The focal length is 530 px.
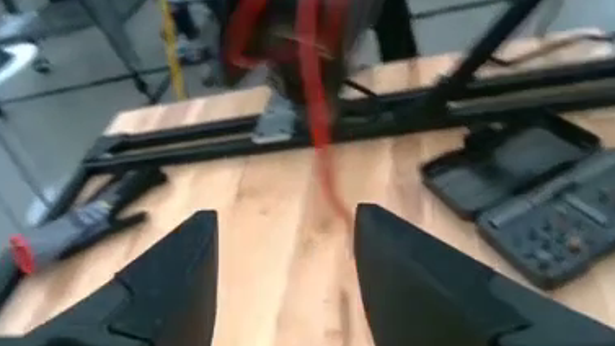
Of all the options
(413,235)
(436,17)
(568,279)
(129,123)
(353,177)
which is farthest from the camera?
(436,17)

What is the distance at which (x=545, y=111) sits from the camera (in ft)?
2.016

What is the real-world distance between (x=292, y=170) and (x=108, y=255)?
256 mm

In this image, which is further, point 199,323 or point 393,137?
point 393,137

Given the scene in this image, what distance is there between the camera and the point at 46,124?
2.974 m

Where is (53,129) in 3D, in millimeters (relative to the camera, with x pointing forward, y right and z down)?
(2881, -1466, -246)

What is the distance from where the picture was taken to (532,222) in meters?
0.494

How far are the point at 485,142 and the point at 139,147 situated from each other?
502mm

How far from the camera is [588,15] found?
2162mm

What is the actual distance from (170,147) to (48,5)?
3285mm

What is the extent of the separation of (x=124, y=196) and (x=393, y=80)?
0.413m

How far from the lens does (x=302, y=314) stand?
505mm

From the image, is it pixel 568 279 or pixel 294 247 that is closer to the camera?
pixel 568 279

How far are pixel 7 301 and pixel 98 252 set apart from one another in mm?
125

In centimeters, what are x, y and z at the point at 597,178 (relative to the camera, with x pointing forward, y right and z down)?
(51.0, 26.0, 0.4)

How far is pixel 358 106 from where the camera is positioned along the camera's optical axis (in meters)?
0.707

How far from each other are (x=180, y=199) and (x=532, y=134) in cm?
42.8

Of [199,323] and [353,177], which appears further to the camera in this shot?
[353,177]

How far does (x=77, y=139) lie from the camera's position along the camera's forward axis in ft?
8.853

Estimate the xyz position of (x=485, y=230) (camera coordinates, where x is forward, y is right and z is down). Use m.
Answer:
(0.505, 0.159, 0.052)

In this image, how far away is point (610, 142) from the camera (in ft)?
1.862

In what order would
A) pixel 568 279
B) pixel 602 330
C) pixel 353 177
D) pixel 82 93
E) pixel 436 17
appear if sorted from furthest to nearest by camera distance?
pixel 82 93, pixel 436 17, pixel 353 177, pixel 568 279, pixel 602 330

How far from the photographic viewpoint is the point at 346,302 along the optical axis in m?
0.502
